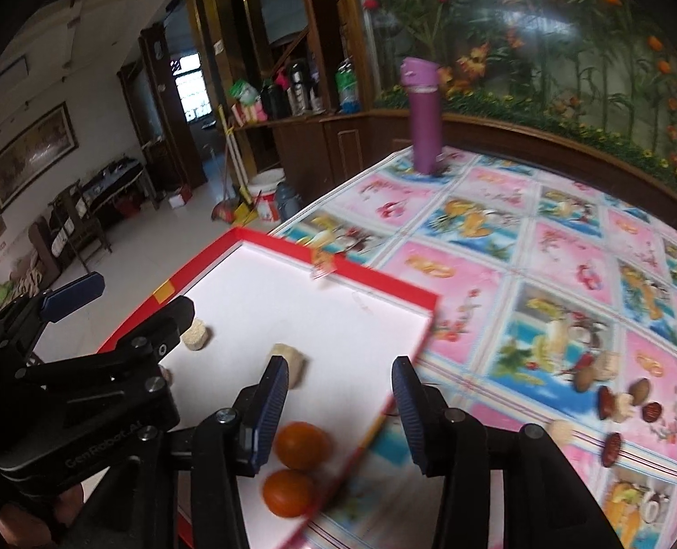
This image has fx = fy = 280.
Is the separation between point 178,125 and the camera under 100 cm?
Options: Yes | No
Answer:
No
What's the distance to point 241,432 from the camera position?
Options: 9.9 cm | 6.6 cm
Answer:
6.6 cm
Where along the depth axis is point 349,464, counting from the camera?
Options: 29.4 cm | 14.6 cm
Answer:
14.6 cm
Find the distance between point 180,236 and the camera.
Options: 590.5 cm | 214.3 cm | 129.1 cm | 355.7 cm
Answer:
214.3 cm
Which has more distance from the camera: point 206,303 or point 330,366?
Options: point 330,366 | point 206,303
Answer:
point 206,303
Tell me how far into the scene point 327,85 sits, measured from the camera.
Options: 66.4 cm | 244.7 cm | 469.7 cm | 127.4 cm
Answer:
127.4 cm
